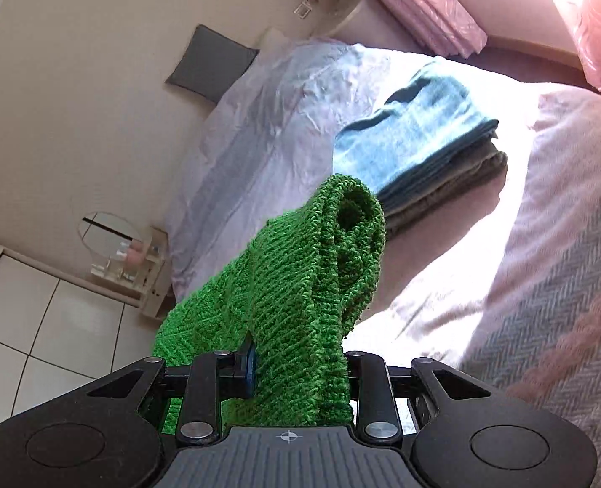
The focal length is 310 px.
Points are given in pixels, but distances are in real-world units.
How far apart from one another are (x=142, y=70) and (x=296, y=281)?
198.4cm

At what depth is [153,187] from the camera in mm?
1931

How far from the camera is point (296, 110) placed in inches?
43.81

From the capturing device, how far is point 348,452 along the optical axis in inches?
1.98

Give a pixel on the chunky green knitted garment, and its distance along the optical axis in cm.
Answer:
(301, 292), 10.4 cm

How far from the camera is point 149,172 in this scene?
1.87 metres

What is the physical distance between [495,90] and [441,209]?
0.818 ft

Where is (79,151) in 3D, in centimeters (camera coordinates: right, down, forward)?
(-142.0, -63.5, 164.1)

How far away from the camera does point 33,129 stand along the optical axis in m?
1.43

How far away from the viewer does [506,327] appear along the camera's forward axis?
0.30 metres

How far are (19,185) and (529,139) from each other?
2.62 metres

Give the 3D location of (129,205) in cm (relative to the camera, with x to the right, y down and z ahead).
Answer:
(-116.5, -28.1, 195.5)

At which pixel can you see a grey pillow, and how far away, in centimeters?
[210,62], 151.7 centimeters

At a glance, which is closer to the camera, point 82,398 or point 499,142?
point 82,398

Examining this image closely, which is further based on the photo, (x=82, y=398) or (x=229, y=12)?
(x=229, y=12)

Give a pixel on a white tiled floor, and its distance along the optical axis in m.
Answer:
[37, 330], 1.561 m

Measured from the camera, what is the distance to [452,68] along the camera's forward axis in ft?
1.35

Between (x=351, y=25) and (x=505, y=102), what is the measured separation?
120.1 cm

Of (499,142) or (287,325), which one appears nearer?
(287,325)

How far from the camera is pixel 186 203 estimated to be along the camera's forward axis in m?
1.58
